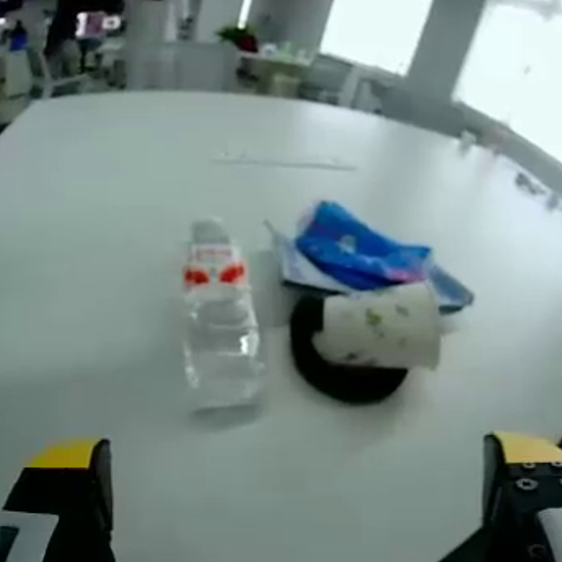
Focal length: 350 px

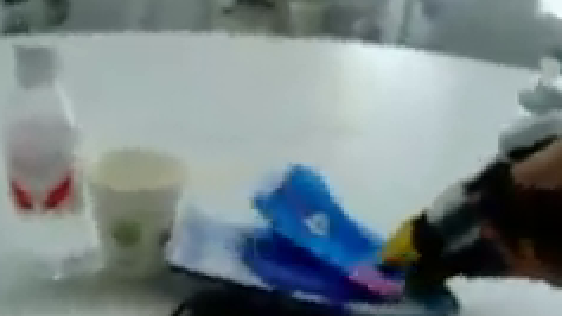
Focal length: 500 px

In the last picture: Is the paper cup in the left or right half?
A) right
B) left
B
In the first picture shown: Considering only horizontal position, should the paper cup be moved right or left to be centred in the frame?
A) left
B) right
A
